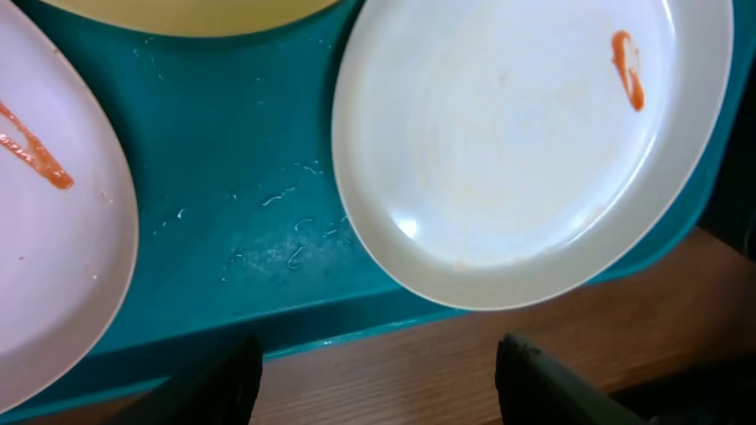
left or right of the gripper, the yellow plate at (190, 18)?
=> Left
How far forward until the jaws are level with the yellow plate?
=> 73 millimeters
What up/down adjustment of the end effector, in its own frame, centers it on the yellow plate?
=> Up: 75 millimeters
